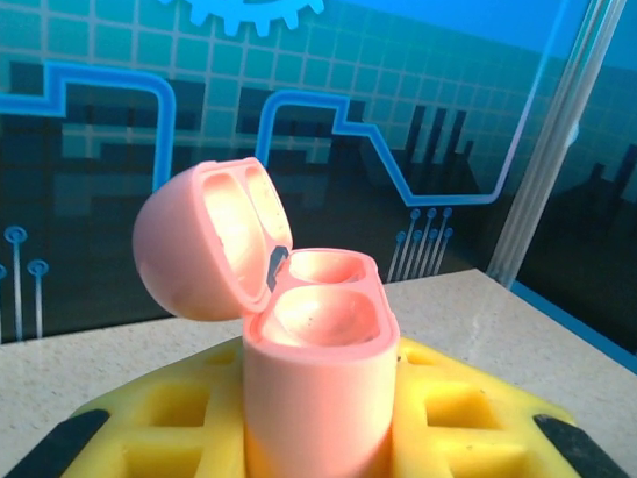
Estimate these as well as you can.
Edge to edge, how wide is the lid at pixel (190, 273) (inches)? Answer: 0.9 in
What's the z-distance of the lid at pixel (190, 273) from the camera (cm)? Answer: 6.1 cm
